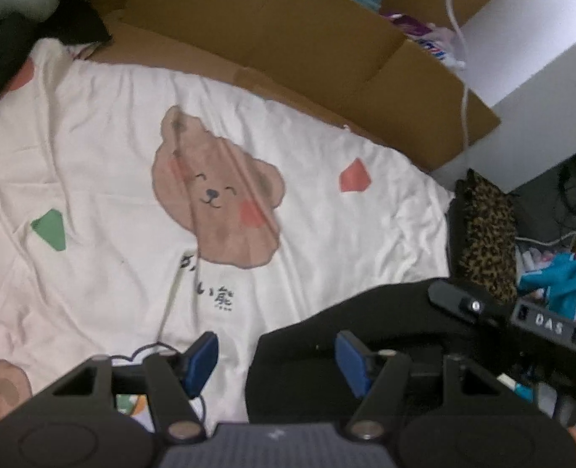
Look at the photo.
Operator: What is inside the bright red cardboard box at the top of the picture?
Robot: The cardboard is brown, not red
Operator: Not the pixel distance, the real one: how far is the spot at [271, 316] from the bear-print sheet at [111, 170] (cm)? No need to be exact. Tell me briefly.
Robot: Around 25 cm, point to point.
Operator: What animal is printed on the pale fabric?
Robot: A bear
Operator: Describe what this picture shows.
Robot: A robot gripper is over a pale printed sheet with some black fabric lying on it, with a cardboard box behind.
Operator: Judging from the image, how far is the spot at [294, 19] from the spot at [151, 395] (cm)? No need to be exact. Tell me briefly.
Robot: 58 cm
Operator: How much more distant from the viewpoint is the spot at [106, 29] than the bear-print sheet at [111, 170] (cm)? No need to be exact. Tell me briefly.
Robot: Roughly 11 cm.
